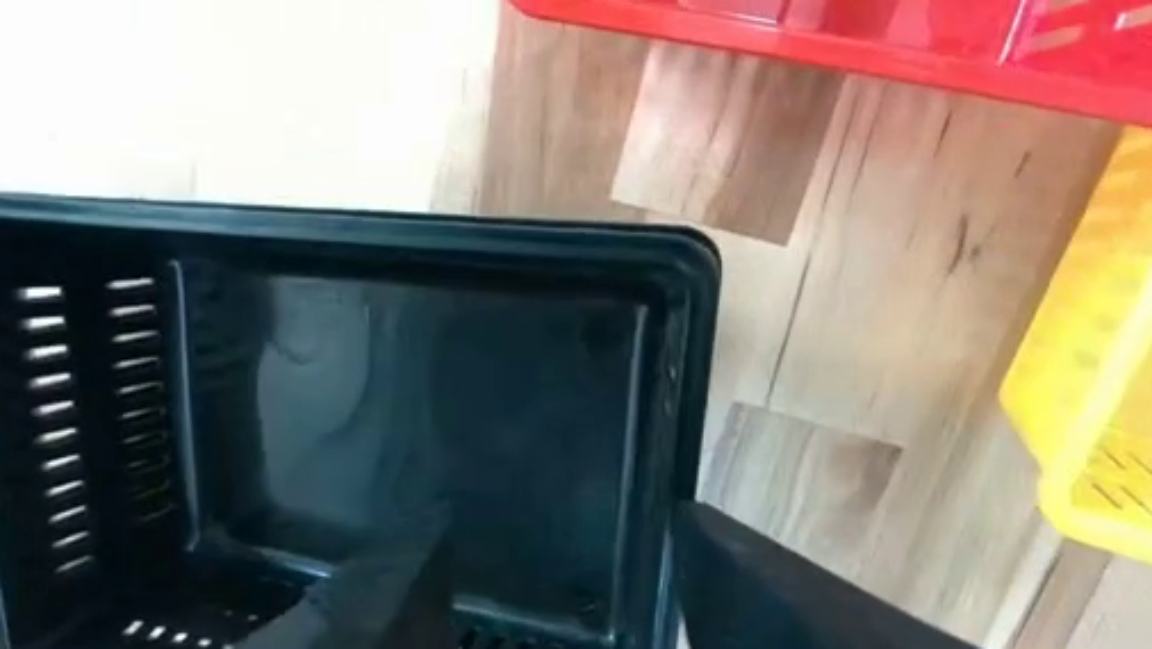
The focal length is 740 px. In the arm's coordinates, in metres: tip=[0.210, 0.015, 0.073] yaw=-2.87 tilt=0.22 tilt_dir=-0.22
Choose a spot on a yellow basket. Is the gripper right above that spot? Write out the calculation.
Yellow basket: pixel (1132, 483)
Where the gripper would land: (612, 401)
Gap right in the picture ≈ 0.115 m
Gap up in the picture ≈ -0.010 m
Picture right, in the arm's axes = (cos(yaw), sin(yaw)) = (cos(-2.87), sin(-2.87)) = (-0.963, -0.268)
Picture up, in the arm's axes = (-sin(yaw), cos(yaw)) = (0.268, -0.963)
Move = gap right × picture right + gap up × picture up = 0.115 × (-0.963, -0.268) + (-0.010) × (0.268, -0.963) = (-0.113, -0.021) m
New position = tip + move = (0.210, 0.015) + (-0.113, -0.021) = (0.097, -0.006) m
Distance to move = √((-0.113)² + (-0.021)²) = 0.115 m
Lined up (within 0.02 m)? 0.115 ≥ 0.02, so no
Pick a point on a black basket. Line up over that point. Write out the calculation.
Black basket: pixel (278, 392)
Where the gripper would land: (612, 401)
Gap right in the picture ≈ -0.096 m
Gap up in the picture ≈ -0.002 m
Picture right, in the arm's axes = (cos(yaw), sin(yaw)) = (cos(-2.87), sin(-2.87)) = (-0.963, -0.268)
Picture up, in the arm's axes = (-sin(yaw), cos(yaw)) = (0.268, -0.963)
Move = gap right × picture right + gap up × picture up = -0.096 × (-0.963, -0.268) + (-0.002) × (0.268, -0.963) = (0.092, 0.028) m
New position = tip + move = (0.210, 0.015) + (0.092, 0.028) = (0.302, 0.043) m
Distance to move = √(0.092² + 0.028²) = 0.096 m
Lined up before the move (within 0.02 m)? 0.096 ≥ 0.02, so no
